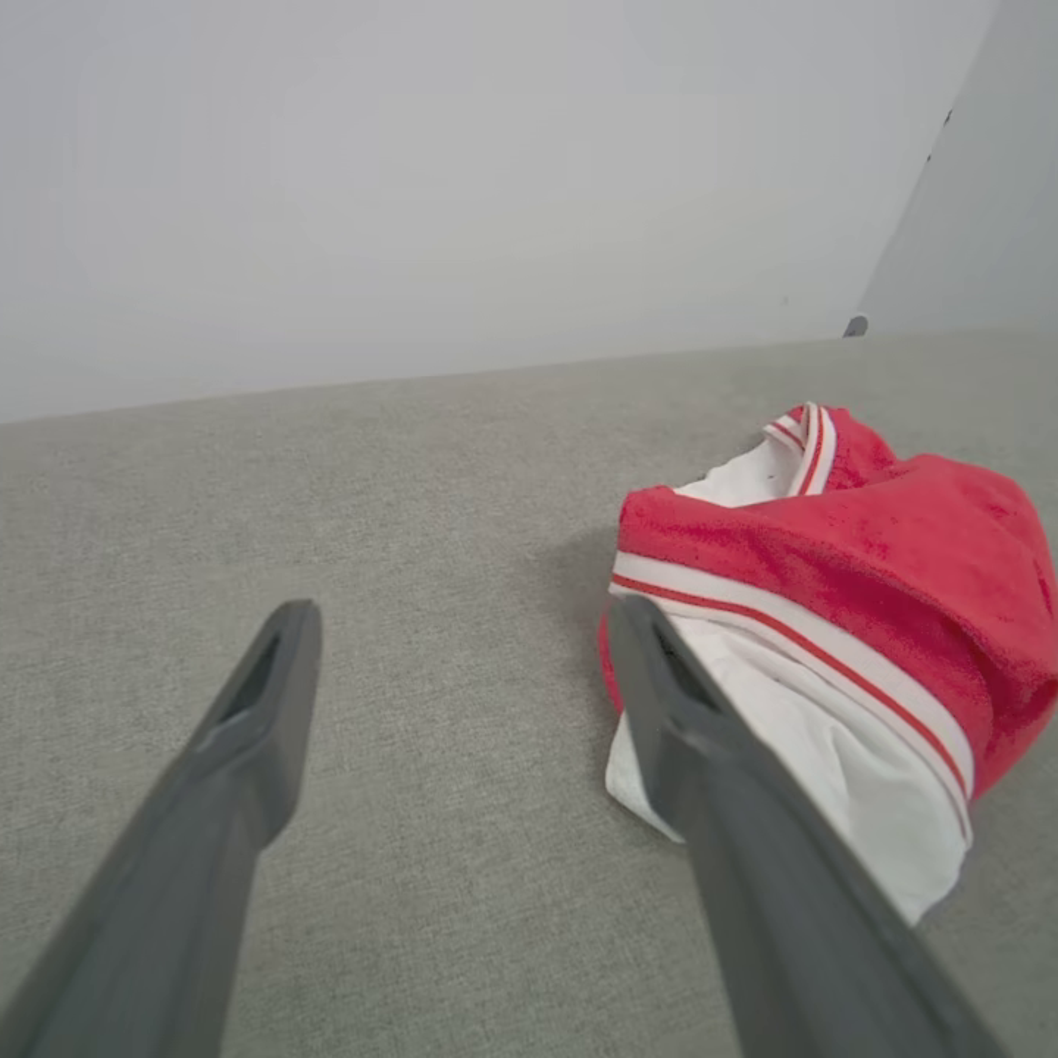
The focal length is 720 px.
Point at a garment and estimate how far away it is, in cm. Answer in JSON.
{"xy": [842, 567], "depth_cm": 23.8}
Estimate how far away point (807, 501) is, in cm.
26.3
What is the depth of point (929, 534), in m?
0.249
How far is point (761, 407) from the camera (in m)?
0.454
